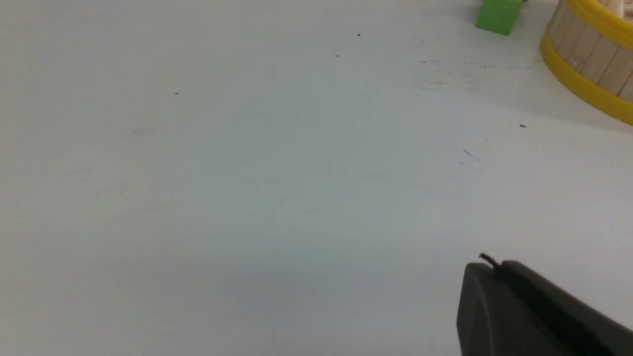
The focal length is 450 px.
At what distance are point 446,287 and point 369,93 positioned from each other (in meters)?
0.181

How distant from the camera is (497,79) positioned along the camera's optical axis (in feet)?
1.294

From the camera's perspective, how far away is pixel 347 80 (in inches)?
14.86

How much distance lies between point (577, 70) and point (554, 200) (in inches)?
6.03

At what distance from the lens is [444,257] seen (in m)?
0.255

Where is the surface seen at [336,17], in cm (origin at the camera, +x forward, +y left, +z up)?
(45.7, -1.7, 17.0)

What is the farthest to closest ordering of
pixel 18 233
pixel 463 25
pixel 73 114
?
1. pixel 463 25
2. pixel 73 114
3. pixel 18 233

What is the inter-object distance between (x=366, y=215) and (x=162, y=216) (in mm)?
121

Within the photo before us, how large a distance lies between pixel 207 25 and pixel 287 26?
0.075 m

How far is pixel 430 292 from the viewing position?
0.782ft

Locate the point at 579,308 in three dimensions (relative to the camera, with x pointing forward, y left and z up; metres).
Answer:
(0.090, -0.052, -0.025)

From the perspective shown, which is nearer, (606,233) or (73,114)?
(606,233)

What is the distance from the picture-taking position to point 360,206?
0.910 ft

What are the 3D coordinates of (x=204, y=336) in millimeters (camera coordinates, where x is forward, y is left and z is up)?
(213, 54, -73)

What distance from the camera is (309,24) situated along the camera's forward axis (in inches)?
17.42

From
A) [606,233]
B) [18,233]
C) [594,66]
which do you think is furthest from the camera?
[594,66]

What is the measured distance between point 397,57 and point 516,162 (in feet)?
0.501

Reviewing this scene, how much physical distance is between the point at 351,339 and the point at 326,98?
0.201 metres

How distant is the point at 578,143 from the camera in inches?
13.33

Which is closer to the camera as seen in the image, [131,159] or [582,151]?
[131,159]

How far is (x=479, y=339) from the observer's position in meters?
0.096

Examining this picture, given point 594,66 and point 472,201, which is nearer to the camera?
point 472,201

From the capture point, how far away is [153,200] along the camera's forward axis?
26.9 centimetres
